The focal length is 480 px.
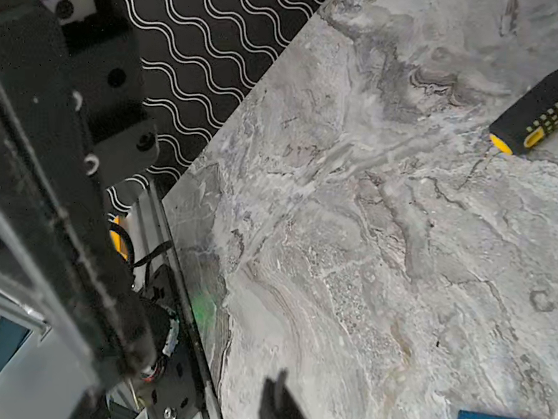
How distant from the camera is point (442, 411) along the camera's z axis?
0.341 meters

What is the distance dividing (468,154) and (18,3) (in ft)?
1.213

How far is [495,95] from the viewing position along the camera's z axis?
41.9 centimetres

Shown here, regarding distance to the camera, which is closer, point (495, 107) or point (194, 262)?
point (495, 107)

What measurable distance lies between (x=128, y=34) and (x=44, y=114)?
5.7cm

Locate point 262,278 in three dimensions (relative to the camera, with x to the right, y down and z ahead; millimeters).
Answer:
(-22, 62, 501)

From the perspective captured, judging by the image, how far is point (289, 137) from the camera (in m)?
0.581

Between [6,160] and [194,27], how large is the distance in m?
0.651

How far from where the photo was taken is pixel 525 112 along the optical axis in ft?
1.187

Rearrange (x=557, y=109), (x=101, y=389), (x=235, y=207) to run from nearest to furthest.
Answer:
(x=101, y=389)
(x=557, y=109)
(x=235, y=207)

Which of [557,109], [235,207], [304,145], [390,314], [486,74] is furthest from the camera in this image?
[235,207]

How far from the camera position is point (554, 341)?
32.0cm

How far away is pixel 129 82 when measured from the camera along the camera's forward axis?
0.493 feet

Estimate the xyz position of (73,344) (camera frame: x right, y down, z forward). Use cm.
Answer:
(-3.7, 2.3, 8.4)

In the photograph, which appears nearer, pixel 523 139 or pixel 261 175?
pixel 523 139

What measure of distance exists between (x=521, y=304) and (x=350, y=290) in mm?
125

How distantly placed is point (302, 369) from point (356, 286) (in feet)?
0.253

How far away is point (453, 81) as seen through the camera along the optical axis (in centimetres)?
45.3

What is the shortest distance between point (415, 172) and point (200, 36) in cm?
40.8

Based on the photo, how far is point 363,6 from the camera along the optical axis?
60.4 cm

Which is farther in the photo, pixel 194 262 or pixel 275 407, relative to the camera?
pixel 194 262

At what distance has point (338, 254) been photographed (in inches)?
17.79

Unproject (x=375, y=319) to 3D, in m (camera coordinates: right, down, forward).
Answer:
(0.068, 0.075, 0.400)
